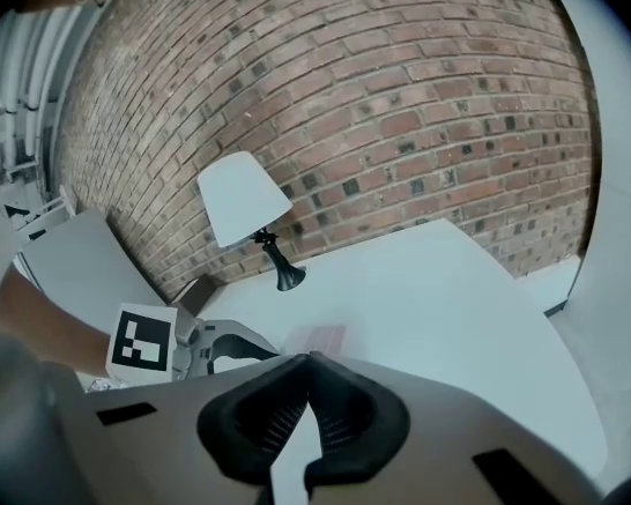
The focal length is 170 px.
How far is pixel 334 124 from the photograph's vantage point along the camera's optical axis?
1.306 ft

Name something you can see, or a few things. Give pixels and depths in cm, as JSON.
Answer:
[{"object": "calculator", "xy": [316, 340], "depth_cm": 29.8}]

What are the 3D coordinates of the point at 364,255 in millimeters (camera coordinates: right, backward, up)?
(136, -476, -9)

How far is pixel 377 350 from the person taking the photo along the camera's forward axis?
9.34 inches

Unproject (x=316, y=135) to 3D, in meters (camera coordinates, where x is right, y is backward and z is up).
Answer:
(0.003, -0.419, 0.308)

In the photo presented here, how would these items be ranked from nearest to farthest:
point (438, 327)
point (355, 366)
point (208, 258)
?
point (355, 366) < point (438, 327) < point (208, 258)

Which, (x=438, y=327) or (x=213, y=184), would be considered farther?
(x=213, y=184)

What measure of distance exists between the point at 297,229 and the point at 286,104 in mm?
361

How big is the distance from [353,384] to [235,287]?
0.711m

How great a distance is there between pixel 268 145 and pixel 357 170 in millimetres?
255

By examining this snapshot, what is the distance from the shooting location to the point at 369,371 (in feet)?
0.255

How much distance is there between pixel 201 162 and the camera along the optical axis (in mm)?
485

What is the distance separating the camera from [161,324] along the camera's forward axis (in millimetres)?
138

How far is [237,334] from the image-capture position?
20.7 centimetres

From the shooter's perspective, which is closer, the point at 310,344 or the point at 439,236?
the point at 310,344

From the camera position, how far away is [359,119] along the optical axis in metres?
0.383

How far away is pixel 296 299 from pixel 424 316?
29.7 cm

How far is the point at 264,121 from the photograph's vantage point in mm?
413
